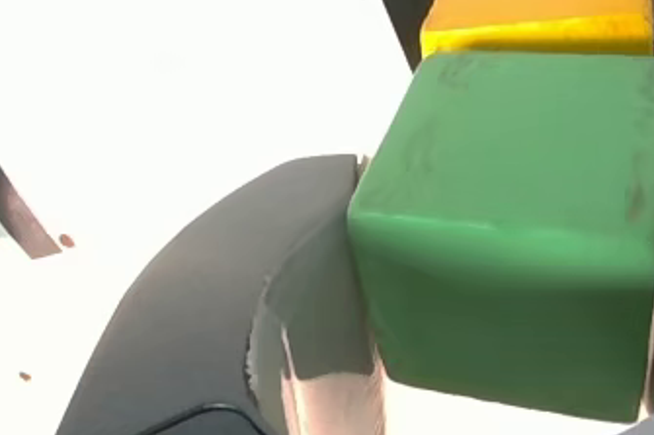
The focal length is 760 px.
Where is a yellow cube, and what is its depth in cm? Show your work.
Pixel: (584, 0)
Edge pixels: (433, 4), (650, 0)
Size in pixels = sqrt((650 - 433)**2 + (4 - 0)**2) = 217 px
True size ~ 3.9 cm
Distance = focal length * true size / size in pixels = 760 * 3.9 / 217 = 13.7 cm
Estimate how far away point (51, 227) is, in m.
0.307
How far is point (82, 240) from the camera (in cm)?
30.7
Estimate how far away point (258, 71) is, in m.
0.242
